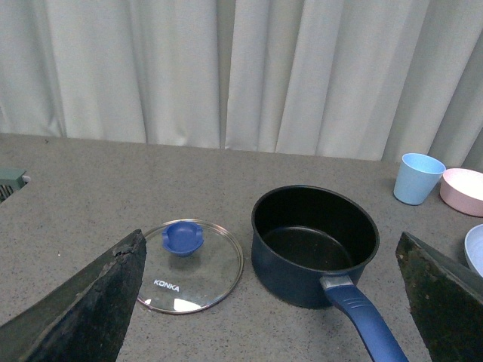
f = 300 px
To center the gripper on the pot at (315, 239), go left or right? right
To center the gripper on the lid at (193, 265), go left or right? left
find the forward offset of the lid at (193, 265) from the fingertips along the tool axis 23.8 cm
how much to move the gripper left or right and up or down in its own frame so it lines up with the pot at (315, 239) 11.1 cm right; 25.1 cm down
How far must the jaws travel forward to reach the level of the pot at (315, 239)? 29.9 cm
